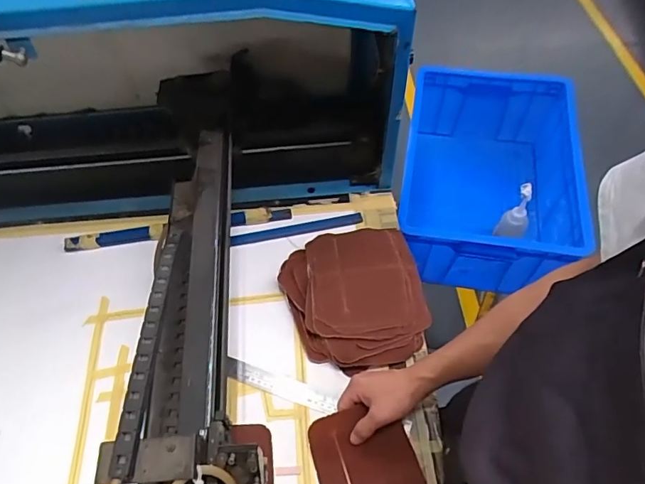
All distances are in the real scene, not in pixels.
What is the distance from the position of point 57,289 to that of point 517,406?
767 millimetres

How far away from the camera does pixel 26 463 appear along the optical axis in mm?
768

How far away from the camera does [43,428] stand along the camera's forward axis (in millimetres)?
791

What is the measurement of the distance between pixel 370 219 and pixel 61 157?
536mm

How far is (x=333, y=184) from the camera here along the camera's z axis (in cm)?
88.4

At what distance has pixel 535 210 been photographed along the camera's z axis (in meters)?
1.201

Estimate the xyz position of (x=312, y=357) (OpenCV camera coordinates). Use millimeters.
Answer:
(-15, 174, 695)

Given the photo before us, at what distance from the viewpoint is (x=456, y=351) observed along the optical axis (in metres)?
0.570

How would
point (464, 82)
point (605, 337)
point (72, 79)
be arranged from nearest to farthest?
point (605, 337)
point (72, 79)
point (464, 82)

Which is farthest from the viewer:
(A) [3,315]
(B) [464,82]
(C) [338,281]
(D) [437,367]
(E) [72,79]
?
(B) [464,82]

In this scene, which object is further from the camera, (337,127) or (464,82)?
(464,82)

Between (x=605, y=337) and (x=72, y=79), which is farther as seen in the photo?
(x=72, y=79)

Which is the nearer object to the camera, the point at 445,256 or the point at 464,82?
the point at 445,256

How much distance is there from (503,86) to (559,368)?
962mm

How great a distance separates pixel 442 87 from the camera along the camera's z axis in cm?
114.8

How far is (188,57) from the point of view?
868 mm

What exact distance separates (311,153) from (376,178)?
0.134 meters

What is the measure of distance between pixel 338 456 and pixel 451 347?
0.688ft

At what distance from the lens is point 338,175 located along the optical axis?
881mm

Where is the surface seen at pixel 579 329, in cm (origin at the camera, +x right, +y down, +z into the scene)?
(17.3, 5.9, 32.2)

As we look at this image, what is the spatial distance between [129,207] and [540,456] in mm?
783

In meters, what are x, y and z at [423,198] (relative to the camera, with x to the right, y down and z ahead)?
(0.270, -0.114, 1.293)

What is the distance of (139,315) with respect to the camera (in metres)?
0.740
